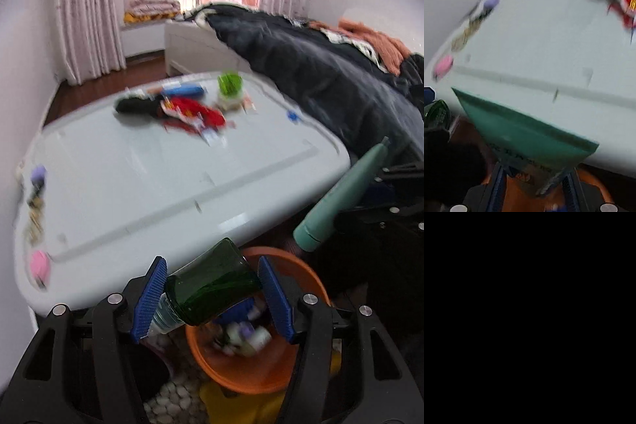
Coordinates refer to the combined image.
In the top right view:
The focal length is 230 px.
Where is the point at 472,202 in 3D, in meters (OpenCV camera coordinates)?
(-0.024, 0.040, 0.085)

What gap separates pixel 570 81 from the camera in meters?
0.285

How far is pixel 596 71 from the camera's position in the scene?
27.9 centimetres

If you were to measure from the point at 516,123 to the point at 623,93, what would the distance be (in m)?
0.208

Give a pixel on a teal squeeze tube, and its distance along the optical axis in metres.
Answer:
(525, 130), 0.074 metres

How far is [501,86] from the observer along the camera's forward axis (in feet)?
1.066

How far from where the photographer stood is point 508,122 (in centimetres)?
7.5

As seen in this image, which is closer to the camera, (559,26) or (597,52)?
(597,52)

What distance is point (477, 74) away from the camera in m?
0.361

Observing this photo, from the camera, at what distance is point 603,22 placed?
323 millimetres

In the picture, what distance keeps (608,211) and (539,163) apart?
0.105 feet

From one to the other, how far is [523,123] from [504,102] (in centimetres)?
23.6

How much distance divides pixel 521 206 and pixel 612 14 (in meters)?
0.409

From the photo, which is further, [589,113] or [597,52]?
[597,52]

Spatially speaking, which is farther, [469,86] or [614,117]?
[469,86]

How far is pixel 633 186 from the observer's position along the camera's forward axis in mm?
489

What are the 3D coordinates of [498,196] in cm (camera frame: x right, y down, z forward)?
(-1.4, 4.1, 9.5)

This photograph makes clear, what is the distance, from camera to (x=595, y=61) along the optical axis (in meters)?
0.288
